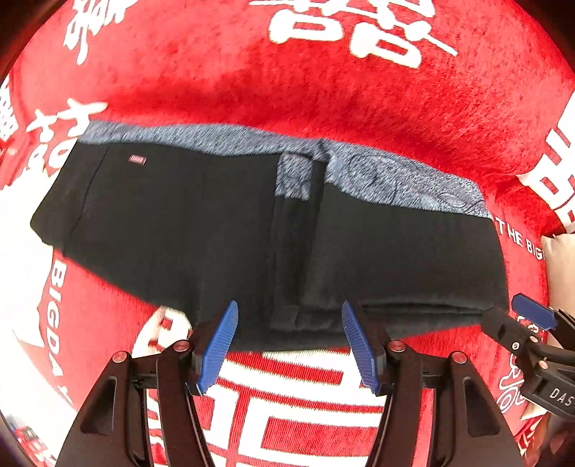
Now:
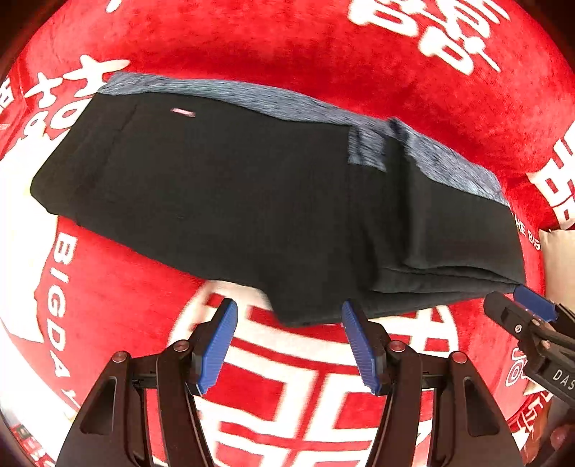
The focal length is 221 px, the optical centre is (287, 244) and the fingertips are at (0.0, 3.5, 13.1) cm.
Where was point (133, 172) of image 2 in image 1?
[102, 214]
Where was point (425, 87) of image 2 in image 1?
[370, 93]
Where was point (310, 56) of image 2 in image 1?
[246, 86]
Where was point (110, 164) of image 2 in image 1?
[87, 205]
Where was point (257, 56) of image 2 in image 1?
[201, 94]
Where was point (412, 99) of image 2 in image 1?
[361, 110]
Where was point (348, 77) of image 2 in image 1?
[287, 99]
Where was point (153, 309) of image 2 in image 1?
[121, 326]
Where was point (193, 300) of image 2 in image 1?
[149, 321]
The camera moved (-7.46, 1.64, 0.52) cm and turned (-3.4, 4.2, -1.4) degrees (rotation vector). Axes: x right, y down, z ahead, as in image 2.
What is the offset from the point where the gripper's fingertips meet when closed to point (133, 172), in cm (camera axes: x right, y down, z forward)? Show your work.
Same point in image 1: (102, 214)
Lens distortion: too large to triangulate
Estimated depth ≈ 14.6 cm
Right of the camera ≈ -13.1 cm
Down from the camera ≈ -6.1 cm
From the fingertips = (right, down, depth) - fingertips = (-13.1, -6.1, 14.6) - (0.0, 3.5, 13.1) = (-13.1, -9.6, 1.5) cm
Would closing now pinch that exact spot? no
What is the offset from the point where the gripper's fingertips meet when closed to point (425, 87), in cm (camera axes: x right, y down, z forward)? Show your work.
Same point in image 1: (370, 93)
Lens distortion: too large to triangulate
Estimated depth ≈ 15.1 cm
Right of the camera ≈ 14.2 cm
Down from the camera ≈ -16.3 cm
From the fingertips = (right, down, depth) - fingertips = (14.2, -16.3, 15.1) - (0.0, 3.5, 13.1) = (14.2, -19.8, 2.0) cm
Would closing now pinch that exact spot? no
